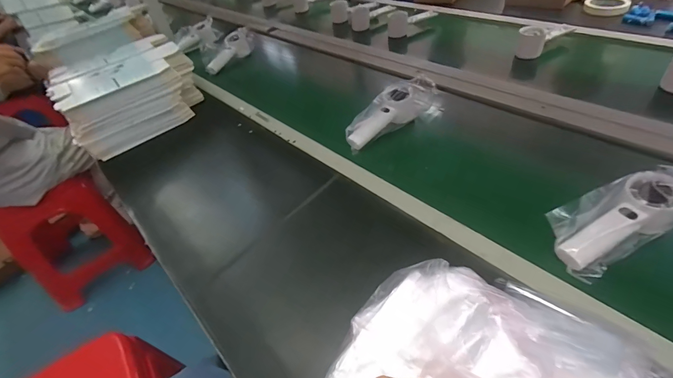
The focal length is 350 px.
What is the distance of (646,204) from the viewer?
1.327 feet

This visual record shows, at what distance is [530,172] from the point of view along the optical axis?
2.106ft

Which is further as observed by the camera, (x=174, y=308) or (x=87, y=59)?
(x=174, y=308)

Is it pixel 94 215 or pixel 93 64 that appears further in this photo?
pixel 94 215

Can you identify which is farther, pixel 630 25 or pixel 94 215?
pixel 94 215

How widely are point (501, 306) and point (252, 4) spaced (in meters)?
1.556

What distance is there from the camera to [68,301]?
1.283 metres

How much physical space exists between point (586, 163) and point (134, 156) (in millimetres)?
884

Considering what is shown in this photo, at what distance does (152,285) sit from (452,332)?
128.9 cm

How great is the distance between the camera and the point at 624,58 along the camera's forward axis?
113.5 centimetres

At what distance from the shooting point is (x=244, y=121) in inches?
29.18

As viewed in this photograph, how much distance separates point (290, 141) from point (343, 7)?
659mm

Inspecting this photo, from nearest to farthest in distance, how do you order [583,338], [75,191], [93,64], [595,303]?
[583,338], [595,303], [93,64], [75,191]

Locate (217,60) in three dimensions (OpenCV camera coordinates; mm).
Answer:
(-330, -358, 960)

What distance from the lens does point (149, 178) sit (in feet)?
2.336

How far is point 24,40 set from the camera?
1.452 metres

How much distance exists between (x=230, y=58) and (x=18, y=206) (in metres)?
0.789

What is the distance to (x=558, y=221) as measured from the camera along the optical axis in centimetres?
41.6

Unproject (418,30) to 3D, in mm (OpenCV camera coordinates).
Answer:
(252, -487, 1062)

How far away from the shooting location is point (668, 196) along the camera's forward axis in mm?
403

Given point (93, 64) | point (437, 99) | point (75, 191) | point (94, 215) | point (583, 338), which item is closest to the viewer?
point (583, 338)

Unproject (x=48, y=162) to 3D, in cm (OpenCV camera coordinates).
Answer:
(-85.4, -7.8, 102.5)

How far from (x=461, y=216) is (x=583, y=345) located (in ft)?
1.153
